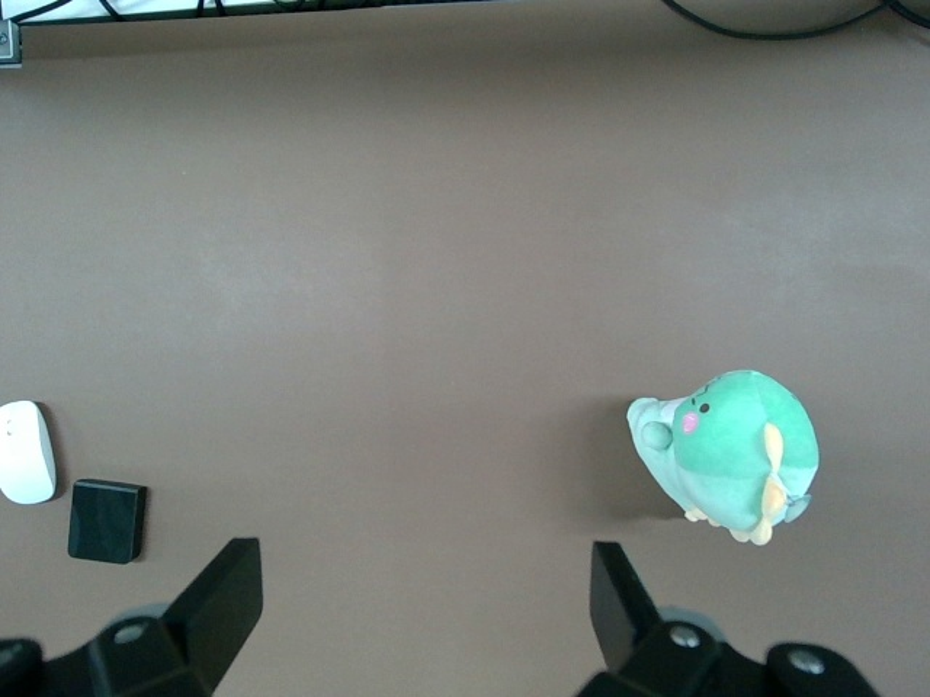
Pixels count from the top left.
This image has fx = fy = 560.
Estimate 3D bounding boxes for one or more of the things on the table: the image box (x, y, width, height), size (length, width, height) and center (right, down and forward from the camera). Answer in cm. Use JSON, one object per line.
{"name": "turquoise plush toy", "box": [628, 370, 192, 175], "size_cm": [11.5, 10.9, 18.9], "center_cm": [21.5, 8.2, 49.1]}

